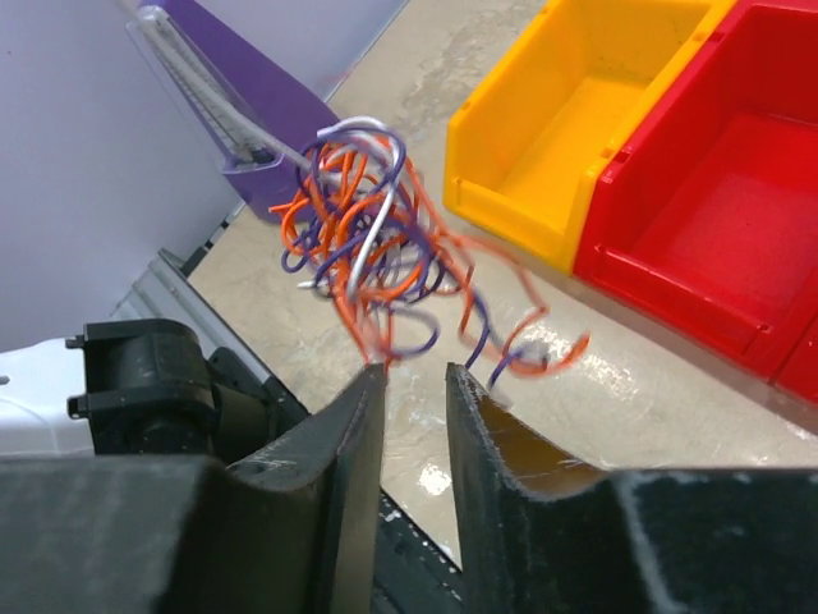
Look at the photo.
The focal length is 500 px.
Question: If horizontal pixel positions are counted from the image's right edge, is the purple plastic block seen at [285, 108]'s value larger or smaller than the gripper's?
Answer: larger

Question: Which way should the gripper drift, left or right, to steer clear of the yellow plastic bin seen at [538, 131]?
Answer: left

